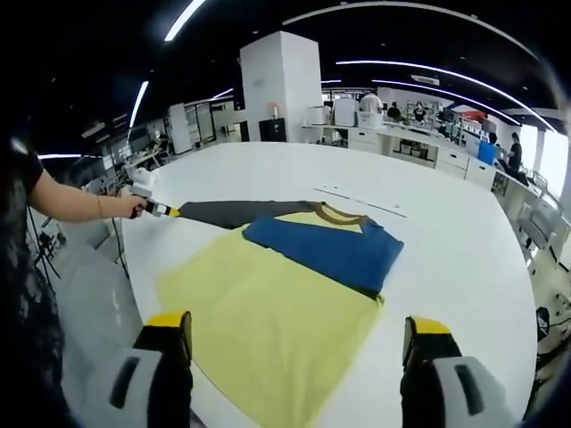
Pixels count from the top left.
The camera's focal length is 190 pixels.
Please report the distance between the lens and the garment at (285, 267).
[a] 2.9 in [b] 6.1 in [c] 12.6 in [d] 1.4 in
c
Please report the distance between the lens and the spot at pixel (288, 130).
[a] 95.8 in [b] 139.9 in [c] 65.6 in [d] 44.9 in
a
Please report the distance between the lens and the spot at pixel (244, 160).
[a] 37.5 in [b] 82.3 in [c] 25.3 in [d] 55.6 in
a
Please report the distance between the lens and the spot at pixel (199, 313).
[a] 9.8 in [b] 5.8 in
a
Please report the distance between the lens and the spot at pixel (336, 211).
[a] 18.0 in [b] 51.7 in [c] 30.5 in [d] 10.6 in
a
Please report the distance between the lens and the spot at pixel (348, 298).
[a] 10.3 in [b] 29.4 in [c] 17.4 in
a
